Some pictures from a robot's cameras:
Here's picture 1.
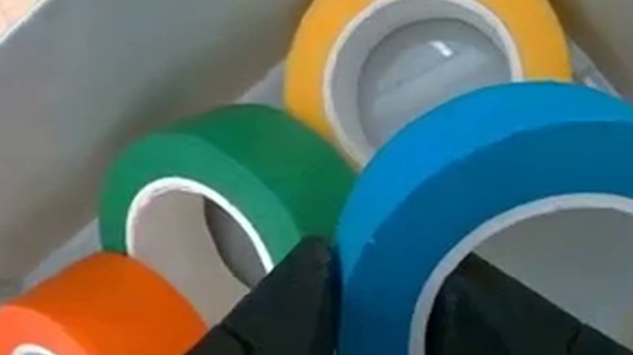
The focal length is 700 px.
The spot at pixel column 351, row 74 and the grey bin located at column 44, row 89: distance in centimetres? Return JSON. {"value_cm": 6.6}
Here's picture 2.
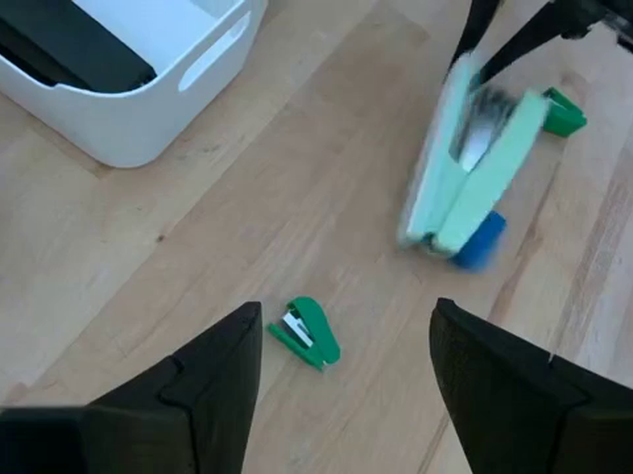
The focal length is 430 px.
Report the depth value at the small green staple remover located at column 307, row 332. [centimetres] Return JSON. {"value_cm": 22.2}
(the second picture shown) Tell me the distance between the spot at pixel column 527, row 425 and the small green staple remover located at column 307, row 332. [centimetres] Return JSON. {"value_cm": 16.0}
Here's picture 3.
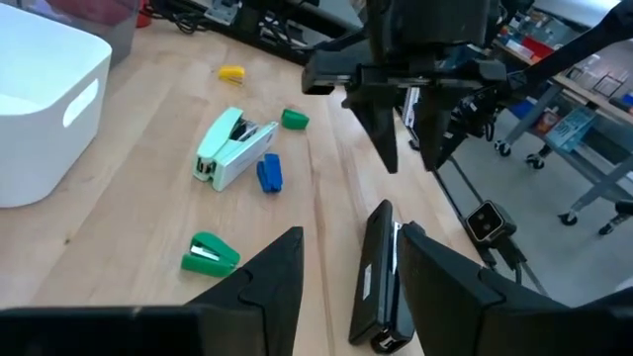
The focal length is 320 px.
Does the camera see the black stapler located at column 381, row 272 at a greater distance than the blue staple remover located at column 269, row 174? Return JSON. {"value": false}
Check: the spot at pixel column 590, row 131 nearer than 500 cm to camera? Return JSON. {"value": true}
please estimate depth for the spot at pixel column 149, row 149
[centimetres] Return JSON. {"value_cm": 30.8}
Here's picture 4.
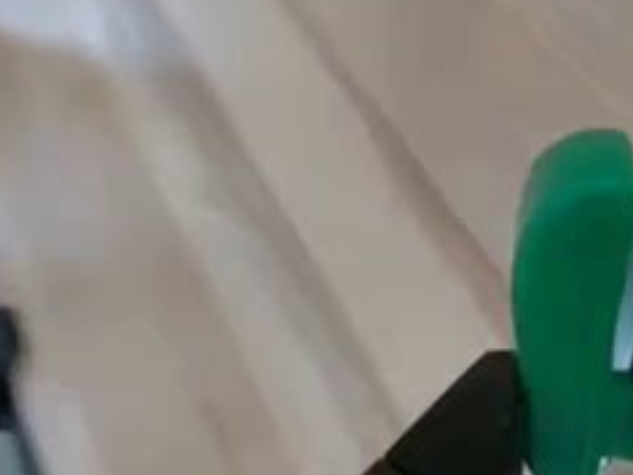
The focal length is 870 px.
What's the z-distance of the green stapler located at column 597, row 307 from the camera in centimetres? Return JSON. {"value_cm": 8.7}
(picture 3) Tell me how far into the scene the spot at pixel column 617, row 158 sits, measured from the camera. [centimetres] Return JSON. {"value_cm": 307.3}
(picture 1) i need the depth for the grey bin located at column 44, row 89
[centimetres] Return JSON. {"value_cm": 13.0}
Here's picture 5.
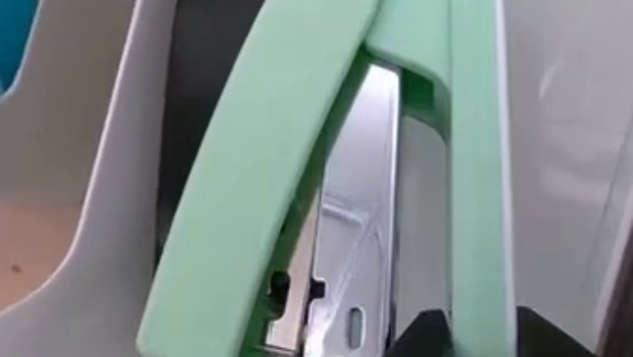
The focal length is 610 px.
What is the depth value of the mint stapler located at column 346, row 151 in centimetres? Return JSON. {"value_cm": 12.7}
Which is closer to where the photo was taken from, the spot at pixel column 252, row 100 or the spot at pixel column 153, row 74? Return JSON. {"value": "spot at pixel column 252, row 100"}
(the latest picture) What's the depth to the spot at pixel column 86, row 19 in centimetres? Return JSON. {"value_cm": 21.3}
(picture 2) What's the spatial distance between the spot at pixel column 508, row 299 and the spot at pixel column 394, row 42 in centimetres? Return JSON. {"value_cm": 20.3}
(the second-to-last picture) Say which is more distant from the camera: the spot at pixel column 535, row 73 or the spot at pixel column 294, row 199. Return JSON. {"value": "spot at pixel column 294, row 199"}
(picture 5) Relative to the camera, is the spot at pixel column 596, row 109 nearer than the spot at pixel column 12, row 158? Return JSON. {"value": true}
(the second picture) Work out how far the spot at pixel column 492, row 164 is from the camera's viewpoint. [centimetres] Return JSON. {"value_cm": 26.7}
